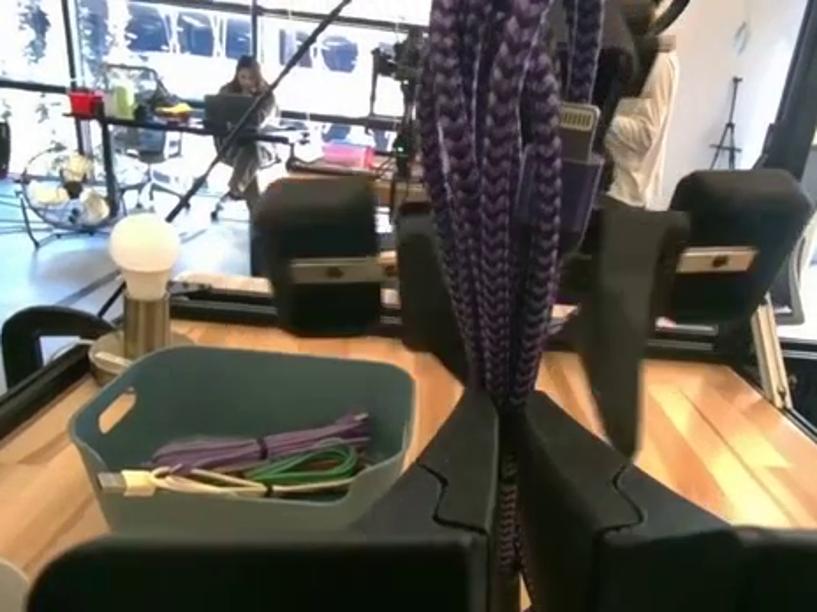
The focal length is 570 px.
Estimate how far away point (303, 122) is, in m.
3.81
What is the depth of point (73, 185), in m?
3.76
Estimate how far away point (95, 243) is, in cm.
374.5
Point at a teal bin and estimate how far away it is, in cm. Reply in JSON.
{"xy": [217, 393], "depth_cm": 45.5}
